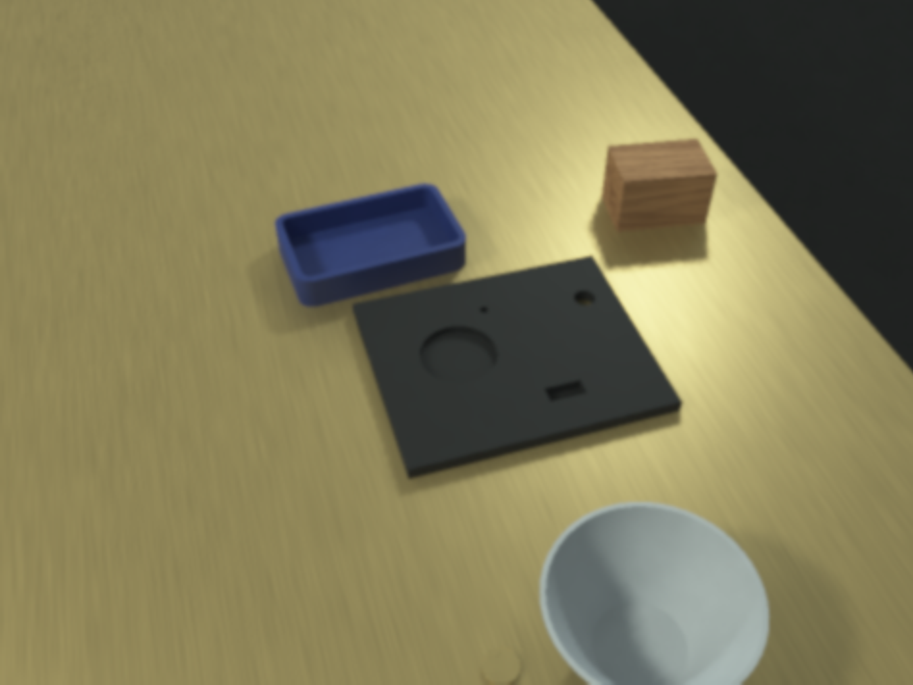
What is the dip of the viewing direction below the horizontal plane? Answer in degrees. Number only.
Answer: 46
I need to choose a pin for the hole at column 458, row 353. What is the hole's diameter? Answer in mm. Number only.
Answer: 51
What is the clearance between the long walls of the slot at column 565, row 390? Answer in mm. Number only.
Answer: 11
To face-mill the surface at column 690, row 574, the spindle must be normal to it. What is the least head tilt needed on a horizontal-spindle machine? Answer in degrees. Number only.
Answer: 30
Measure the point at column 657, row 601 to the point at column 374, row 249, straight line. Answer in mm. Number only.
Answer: 332
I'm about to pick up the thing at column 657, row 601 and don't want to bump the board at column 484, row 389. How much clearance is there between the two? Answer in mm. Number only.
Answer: 97
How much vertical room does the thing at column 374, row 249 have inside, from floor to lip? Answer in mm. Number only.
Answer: 19
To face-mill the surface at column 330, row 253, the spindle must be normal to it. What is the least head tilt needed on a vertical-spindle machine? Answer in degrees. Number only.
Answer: 0
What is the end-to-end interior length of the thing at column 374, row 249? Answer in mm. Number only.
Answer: 114
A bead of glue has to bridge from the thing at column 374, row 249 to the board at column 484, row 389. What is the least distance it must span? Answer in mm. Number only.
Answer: 14
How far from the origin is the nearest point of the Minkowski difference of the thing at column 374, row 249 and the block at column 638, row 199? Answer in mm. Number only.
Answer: 120
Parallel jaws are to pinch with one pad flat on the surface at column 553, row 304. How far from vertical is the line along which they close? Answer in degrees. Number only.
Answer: 0
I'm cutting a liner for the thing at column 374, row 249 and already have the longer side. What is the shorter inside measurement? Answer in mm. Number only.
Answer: 67
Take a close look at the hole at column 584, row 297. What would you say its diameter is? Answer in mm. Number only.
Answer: 15
